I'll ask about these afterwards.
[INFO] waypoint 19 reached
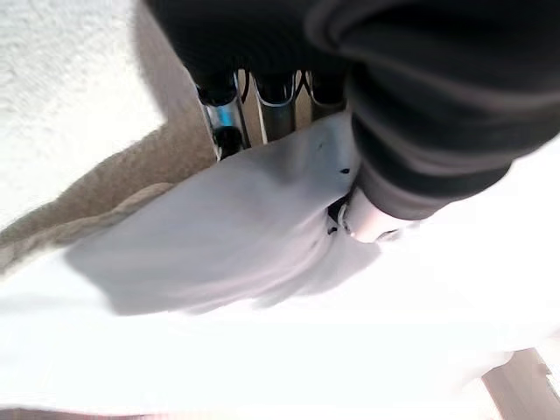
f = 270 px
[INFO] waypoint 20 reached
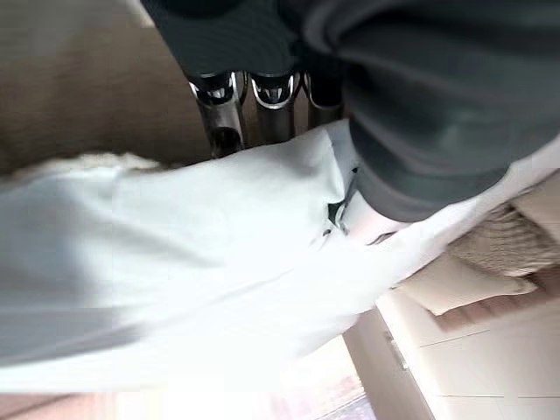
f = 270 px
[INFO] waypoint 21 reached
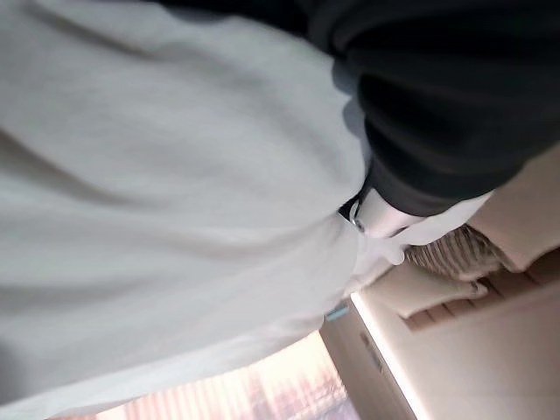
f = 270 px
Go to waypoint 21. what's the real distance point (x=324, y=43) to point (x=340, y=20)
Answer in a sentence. The 3D distance between point (x=324, y=43) and point (x=340, y=20) comes to 0.5 in.
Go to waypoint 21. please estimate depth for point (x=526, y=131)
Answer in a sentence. Point (x=526, y=131) appears at a camera distance of 4.2 in.
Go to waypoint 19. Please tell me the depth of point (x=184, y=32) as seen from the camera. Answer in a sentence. Point (x=184, y=32) has a depth from the camera of 3.9 in.
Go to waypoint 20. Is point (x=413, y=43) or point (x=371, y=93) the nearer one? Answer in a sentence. The nearer to the camera, of point (x=413, y=43) and point (x=371, y=93), is point (x=413, y=43).
